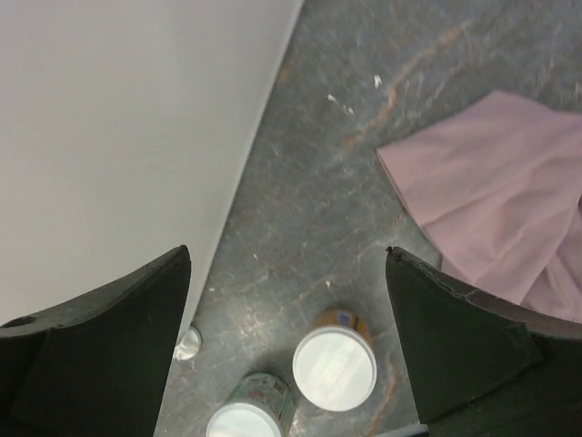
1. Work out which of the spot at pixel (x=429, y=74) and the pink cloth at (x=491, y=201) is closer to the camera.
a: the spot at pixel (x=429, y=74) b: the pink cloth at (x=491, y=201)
b
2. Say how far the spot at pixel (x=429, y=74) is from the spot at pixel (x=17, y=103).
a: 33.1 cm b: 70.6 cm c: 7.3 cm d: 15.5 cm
a
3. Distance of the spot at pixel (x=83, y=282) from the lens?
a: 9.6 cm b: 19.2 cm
b
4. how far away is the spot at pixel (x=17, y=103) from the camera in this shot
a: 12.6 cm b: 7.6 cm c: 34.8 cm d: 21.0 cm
a
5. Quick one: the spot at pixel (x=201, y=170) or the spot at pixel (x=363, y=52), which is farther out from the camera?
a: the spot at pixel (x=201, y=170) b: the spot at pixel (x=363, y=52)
b
